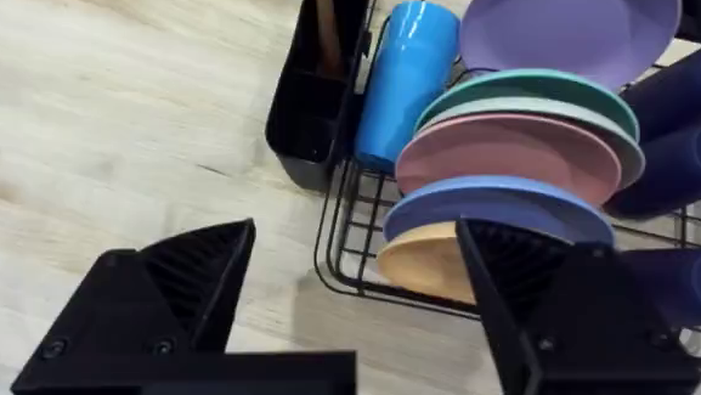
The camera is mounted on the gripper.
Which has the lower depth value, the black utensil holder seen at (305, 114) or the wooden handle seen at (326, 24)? The wooden handle
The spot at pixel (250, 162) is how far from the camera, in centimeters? Roughly 45.9 centimeters
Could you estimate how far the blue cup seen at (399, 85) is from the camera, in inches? Roughly 15.4 inches
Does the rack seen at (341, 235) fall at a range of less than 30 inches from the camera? Yes
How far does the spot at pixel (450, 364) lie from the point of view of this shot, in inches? Roughly 16.6 inches
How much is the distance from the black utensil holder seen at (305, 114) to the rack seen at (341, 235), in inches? Roughly 4.9 inches
